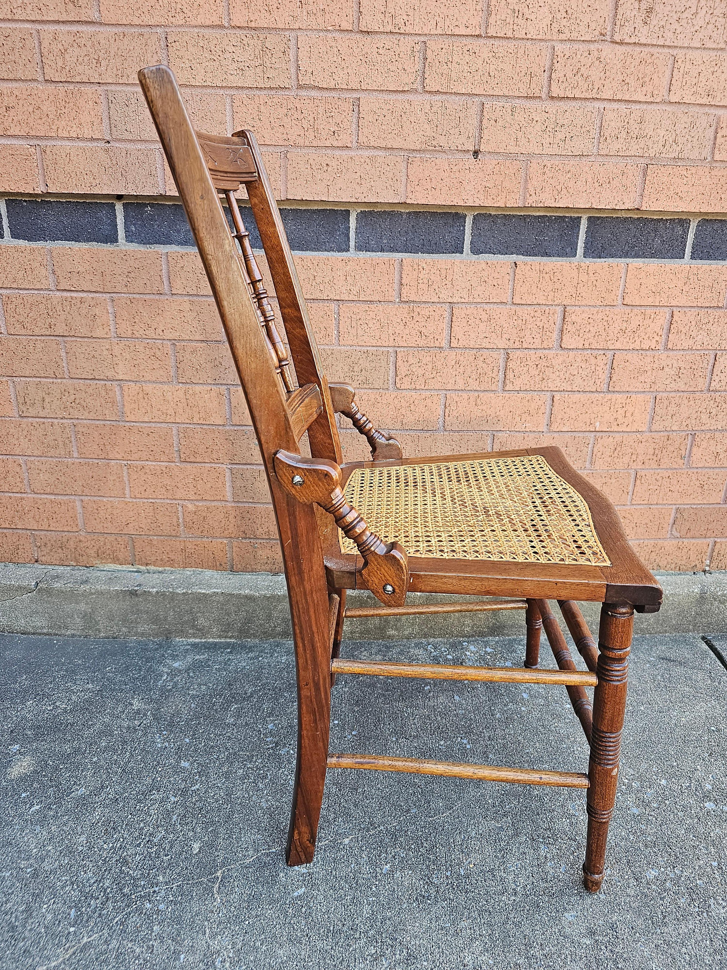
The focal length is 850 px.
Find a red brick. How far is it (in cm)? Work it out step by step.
Location: (417, 123)
Edges: (359, 121), (476, 125)
Apparent size = √((476 - 359)² + (125 - 121)²) = 117 px
Real size ≈ 16.8 cm
Depth = focal length × real size / apparent size = 850 × 16.8 / 117 = 122.1 cm
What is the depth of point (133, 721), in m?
1.264
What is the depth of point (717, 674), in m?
1.374
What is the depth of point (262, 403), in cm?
85.2
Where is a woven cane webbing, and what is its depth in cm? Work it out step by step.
Location: (477, 511)
Edges: (345, 494), (591, 525)
Apparent size = √((591 - 345)² + (525 - 494)²) = 248 px
Real size ≈ 30.1 cm
Depth = focal length × real size / apparent size = 850 × 30.1 / 248 = 103.2 cm
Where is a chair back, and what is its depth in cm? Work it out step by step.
Location: (255, 322)
Edges: (168, 70), (318, 647)
Apparent size = √((318 - 168)² + (647 - 70)²) = 596 px
Real size ≈ 63.0 cm
Depth = focal length × real size / apparent size = 850 × 63.0 / 596 = 89.8 cm
